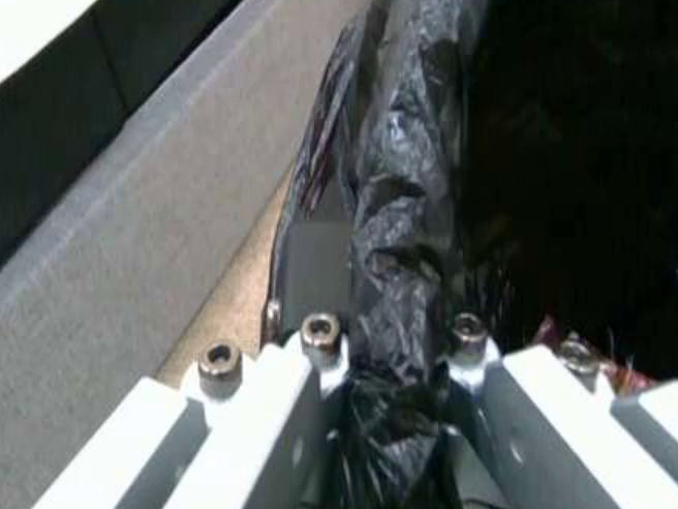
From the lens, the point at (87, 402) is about 45.9 centimetres away.
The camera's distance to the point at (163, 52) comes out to 51.8 centimetres.
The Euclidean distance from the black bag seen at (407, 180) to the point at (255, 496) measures 5.6 centimetres.
